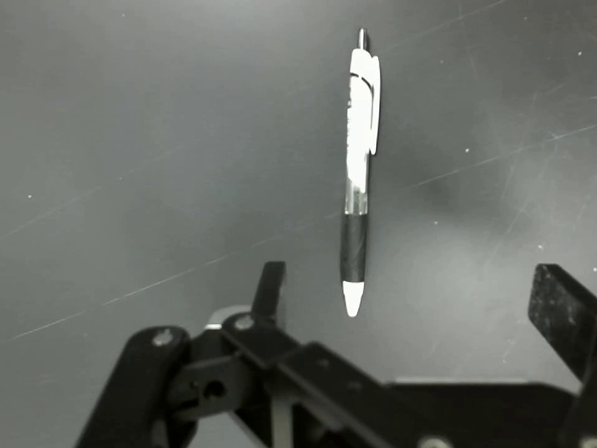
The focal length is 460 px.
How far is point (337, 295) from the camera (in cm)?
24.2
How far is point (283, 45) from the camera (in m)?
0.22
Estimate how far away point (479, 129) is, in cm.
22.0
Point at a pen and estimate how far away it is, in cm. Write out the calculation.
Location: (356, 167)
Endpoints: (353, 317), (367, 36)
Apparent span = √((367 - 353)² + (317 - 36)²) = 281 px
Physical span ≈ 14.0 cm
Depth = focal length × physical span / apparent span = 460 × 14.0 / 281 = 22.9 cm
